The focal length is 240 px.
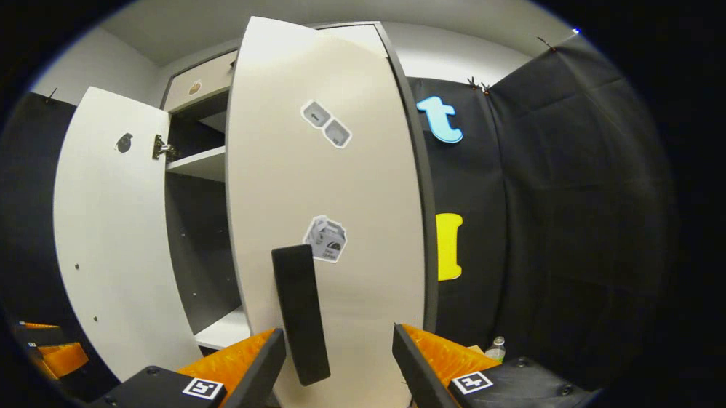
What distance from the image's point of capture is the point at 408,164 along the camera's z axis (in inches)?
12.90

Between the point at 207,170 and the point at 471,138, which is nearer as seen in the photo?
the point at 207,170

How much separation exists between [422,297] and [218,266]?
0.533m

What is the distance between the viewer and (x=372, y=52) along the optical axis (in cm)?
33.9

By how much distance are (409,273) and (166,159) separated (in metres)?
0.526

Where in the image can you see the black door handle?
(299,314)

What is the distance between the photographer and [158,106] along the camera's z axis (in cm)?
32.6

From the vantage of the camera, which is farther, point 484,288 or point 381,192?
point 484,288

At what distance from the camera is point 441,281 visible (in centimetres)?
92.5

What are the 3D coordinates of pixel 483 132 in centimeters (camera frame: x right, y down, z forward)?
(60.5, -41.4, 100.2)

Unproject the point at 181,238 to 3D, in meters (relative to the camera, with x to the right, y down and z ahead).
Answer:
(-0.393, 0.077, 0.391)

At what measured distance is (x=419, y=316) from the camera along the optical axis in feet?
1.020

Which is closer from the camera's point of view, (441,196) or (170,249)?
(170,249)

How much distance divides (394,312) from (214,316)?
48.4 cm

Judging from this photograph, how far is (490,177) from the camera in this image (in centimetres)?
97.3

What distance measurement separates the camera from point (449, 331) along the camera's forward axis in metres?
0.904

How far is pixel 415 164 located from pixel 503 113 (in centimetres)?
99.0

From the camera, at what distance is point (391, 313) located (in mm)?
287
